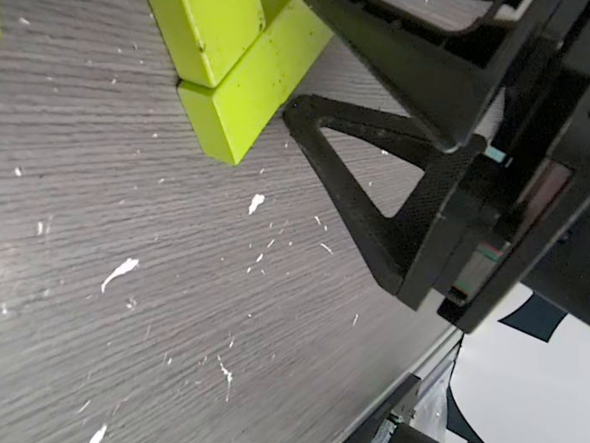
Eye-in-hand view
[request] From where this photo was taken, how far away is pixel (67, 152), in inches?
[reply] Somewhere near 5.6 inches.
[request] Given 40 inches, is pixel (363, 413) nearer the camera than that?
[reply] Yep.
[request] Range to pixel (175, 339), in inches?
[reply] Estimated at 8.4 inches.
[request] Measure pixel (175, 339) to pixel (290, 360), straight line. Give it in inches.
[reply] 4.6 inches
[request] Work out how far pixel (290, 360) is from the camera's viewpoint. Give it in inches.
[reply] That's 12.6 inches.
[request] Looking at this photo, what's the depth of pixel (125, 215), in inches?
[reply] It's roughly 6.6 inches from the lens.
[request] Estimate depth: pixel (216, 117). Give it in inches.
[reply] Somewhere near 6.8 inches.
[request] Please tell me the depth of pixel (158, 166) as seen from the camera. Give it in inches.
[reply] It's roughly 6.9 inches from the lens.
